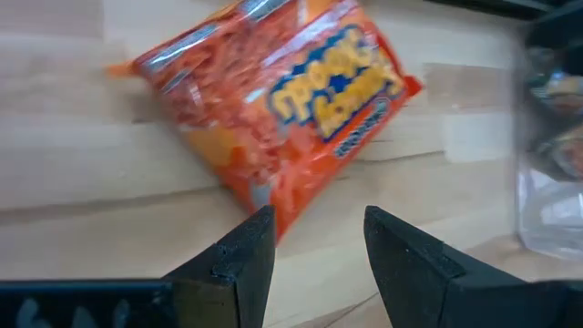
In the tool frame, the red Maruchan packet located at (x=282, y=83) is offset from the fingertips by 1.6 cm to the left, 4.4 cm up and 6.0 cm forward.
